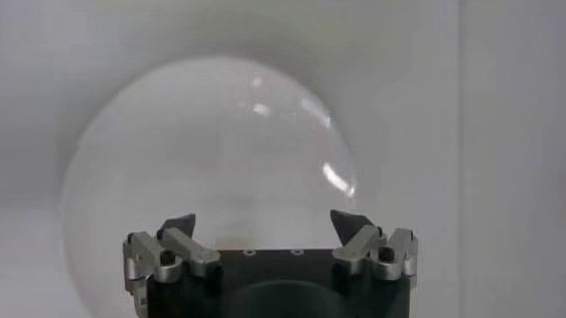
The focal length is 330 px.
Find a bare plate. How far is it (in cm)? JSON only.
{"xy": [206, 154], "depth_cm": 35.7}
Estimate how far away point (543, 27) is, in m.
0.405
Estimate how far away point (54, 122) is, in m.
0.314
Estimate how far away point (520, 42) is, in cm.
42.8
